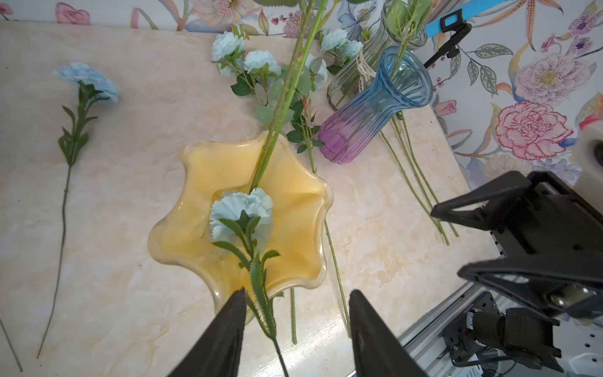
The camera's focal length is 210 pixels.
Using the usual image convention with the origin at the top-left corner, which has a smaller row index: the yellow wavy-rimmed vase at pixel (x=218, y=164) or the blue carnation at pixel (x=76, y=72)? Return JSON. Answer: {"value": "the blue carnation"}
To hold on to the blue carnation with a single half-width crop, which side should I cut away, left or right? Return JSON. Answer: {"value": "right"}
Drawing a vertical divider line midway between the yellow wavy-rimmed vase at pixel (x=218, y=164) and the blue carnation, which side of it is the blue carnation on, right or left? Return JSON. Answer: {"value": "left"}
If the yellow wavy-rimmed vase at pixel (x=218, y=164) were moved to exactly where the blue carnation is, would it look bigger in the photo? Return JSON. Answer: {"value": "no"}
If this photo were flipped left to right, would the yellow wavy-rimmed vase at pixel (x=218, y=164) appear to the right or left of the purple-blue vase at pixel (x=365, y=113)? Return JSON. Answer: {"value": "right"}
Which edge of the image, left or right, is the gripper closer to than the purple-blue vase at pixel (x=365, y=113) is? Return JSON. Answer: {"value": "left"}
